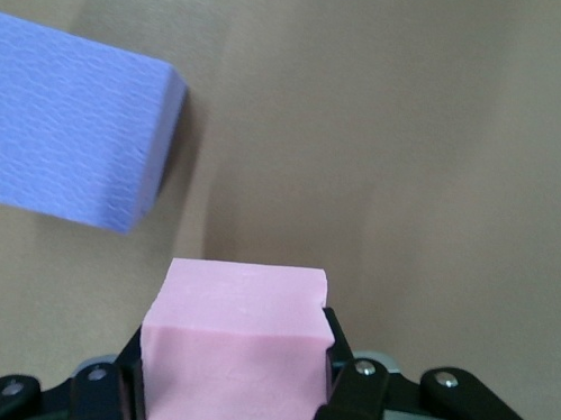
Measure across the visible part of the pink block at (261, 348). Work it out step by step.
Physical size ≈ 5.3 cm
Opposite edges: (142, 348), (327, 348)
Size in the image = 327 − 142 = 185 px
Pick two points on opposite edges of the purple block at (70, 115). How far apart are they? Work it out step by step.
Physical size ≈ 5.9 cm
Opposite edges: (46, 213), (89, 41)
Size in the image = √((89 − 46)² + (213 − 41)²) = 177 px
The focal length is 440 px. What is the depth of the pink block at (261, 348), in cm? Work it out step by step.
Distance from the camera = focal length × physical size ÷ size in the image = 440 × 5.3 ÷ 185 = 12.6 cm
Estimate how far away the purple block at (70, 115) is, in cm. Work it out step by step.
Distance from the camera = focal length × physical size ÷ size in the image = 440 × 5.9 ÷ 177 = 14.7 cm
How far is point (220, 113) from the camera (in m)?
0.20
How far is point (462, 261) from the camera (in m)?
0.22
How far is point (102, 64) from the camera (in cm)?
14.2
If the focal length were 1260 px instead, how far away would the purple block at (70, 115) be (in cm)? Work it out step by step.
Distance from the camera = focal length × physical size ÷ size in the image = 1260 × 5.9 ÷ 177 = 42.0 cm
